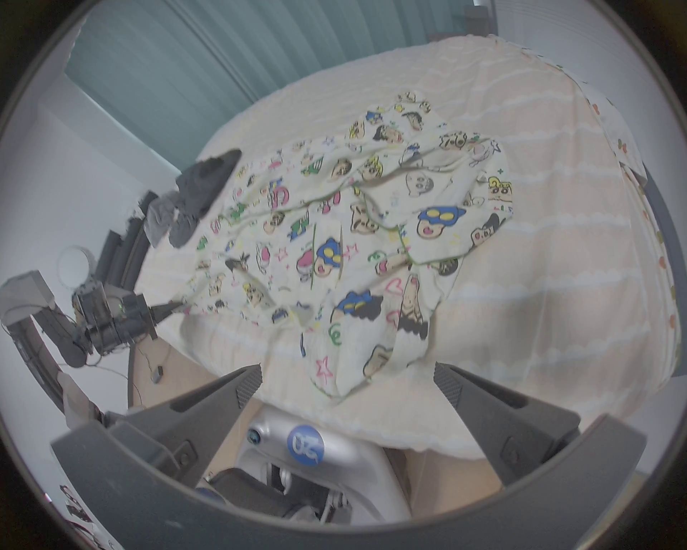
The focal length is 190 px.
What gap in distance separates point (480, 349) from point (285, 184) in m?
0.39

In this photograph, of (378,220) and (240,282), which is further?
(240,282)

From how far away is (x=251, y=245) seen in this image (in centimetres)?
31.1

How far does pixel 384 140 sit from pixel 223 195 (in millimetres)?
477

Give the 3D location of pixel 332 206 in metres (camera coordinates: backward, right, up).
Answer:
(-0.255, -0.014, 0.098)

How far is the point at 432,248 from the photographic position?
0.18 metres

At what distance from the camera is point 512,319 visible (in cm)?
14.0

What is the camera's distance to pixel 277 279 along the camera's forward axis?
0.26 meters

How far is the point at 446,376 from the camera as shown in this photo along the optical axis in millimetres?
78

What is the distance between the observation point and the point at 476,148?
0.607ft

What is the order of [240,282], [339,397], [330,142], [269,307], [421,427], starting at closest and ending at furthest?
[421,427] < [339,397] < [269,307] < [240,282] < [330,142]

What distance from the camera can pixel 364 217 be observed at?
0.758 ft

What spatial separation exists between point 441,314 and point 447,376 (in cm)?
10.2

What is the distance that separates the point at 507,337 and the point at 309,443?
1.402 ft

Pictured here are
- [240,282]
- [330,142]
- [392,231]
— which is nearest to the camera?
[392,231]

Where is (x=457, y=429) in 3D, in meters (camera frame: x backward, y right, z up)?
(-0.129, 0.111, -0.150)

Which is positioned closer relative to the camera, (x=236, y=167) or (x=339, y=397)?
(x=339, y=397)

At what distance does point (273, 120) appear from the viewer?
0.57 meters

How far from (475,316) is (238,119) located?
154.2cm

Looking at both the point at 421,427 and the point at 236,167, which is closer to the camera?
the point at 421,427

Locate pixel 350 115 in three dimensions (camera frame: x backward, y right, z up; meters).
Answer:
(-0.361, 0.019, 0.382)

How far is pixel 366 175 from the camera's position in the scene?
244mm

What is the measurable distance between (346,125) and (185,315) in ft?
1.89
